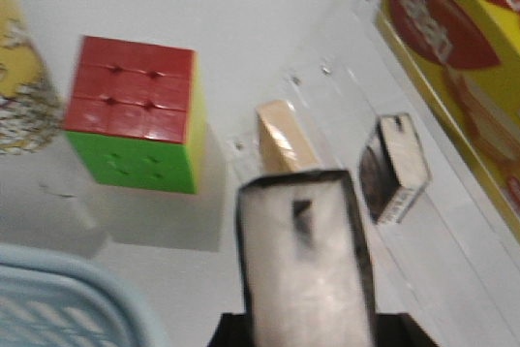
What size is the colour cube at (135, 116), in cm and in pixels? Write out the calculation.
True span ≈ 12.3 cm
Edges: (127, 186), (145, 44)
Apparent span = √((145 - 127)² + (186 - 44)²) = 143 px
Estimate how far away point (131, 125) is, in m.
0.361
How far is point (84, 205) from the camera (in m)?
0.428
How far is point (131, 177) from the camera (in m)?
0.419
